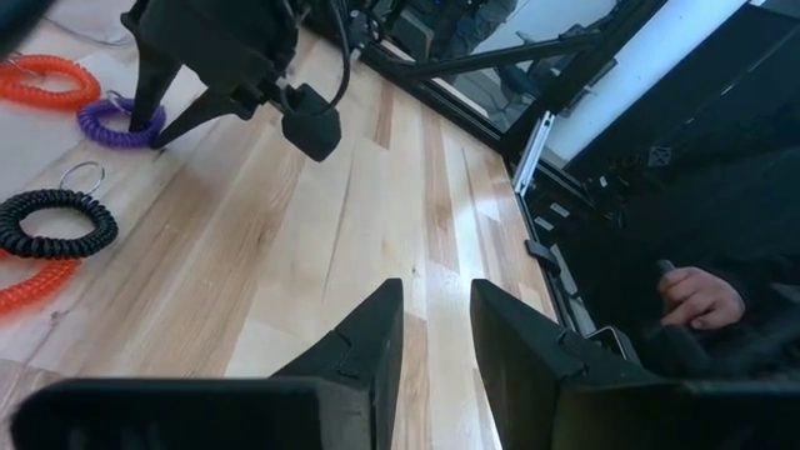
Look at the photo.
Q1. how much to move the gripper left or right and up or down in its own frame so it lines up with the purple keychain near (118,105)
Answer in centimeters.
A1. Shift 20.8 cm to the left and 4.1 cm up.

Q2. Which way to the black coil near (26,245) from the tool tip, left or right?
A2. Left!

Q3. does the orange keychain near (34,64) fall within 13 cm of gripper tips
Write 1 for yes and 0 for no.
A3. 0

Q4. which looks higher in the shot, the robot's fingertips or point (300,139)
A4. Point (300,139) is higher in the shot.

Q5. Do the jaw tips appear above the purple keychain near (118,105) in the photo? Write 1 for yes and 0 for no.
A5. 0.

